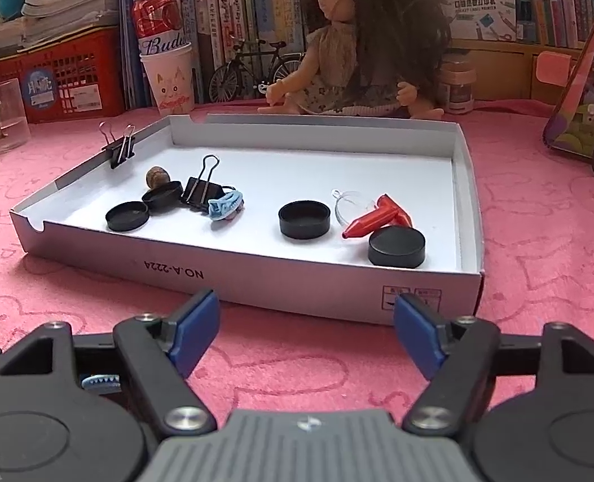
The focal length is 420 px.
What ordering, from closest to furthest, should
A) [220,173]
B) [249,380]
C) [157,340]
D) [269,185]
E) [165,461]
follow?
[165,461]
[157,340]
[249,380]
[269,185]
[220,173]

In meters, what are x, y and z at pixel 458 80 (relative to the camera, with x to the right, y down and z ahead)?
(0.198, -0.192, 0.459)

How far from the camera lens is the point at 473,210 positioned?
0.226 metres

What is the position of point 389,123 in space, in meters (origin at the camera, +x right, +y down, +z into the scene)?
(0.084, -0.106, 0.365)

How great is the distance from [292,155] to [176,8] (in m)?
0.319

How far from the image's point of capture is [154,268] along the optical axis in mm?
221

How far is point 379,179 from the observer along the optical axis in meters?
0.330

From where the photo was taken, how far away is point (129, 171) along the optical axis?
0.371m

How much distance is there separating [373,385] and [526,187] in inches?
9.04

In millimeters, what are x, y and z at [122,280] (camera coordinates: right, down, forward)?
(-105, 26, 239)

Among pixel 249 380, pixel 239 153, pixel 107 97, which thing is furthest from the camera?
pixel 107 97

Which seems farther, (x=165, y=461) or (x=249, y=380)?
(x=249, y=380)

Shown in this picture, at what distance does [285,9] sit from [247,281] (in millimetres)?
502

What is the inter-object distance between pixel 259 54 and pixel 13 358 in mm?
594

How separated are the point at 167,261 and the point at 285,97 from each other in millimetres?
318

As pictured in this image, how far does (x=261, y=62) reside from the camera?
58.4 centimetres

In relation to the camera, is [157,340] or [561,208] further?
[561,208]

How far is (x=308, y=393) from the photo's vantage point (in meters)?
0.168

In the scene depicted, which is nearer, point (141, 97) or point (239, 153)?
point (239, 153)

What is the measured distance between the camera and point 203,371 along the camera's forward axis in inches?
7.14

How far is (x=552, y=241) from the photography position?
0.238 m

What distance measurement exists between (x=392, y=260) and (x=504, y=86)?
0.407 m

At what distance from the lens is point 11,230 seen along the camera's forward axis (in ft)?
0.997
